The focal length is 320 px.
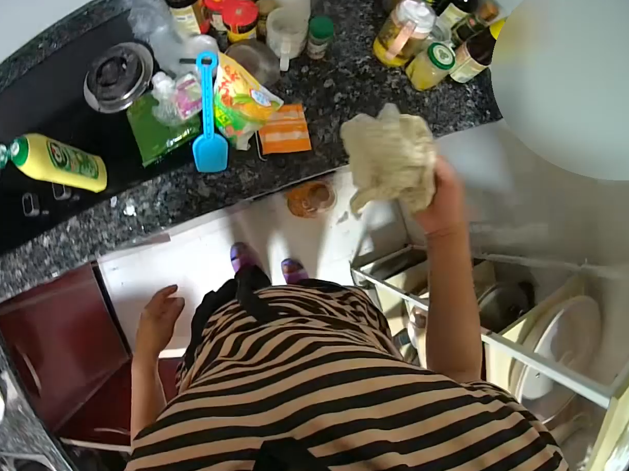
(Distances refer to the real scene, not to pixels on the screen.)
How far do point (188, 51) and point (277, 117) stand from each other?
21.3 centimetres

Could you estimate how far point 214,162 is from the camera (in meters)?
0.556

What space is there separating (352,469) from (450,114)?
2.280ft

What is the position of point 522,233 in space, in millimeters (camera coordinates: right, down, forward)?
(768, -11, 980)

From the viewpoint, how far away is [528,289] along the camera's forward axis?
0.714 meters

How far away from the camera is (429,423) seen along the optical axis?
181mm

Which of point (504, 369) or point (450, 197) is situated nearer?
point (450, 197)

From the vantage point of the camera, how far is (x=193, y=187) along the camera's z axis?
1.842 ft

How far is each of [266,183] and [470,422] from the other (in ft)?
1.663

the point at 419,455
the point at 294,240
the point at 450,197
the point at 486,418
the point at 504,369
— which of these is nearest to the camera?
the point at 419,455

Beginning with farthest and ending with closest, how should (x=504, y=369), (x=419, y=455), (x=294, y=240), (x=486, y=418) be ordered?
1. (x=294, y=240)
2. (x=504, y=369)
3. (x=486, y=418)
4. (x=419, y=455)

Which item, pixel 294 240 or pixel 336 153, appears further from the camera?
pixel 294 240

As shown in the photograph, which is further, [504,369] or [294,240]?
[294,240]

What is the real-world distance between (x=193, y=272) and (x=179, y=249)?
12.1cm

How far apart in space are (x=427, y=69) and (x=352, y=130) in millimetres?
269

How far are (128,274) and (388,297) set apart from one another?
114.2 cm

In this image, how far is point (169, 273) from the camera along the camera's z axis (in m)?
1.286

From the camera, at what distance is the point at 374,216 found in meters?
1.440

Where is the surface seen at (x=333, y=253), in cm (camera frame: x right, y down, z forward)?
(8.7, 8.4, 147.0)

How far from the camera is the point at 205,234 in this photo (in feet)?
4.298

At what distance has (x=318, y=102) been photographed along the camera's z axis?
0.593 m

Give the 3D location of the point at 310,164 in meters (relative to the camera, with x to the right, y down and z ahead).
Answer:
(-0.005, -0.135, 0.595)

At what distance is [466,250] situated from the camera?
39.7cm
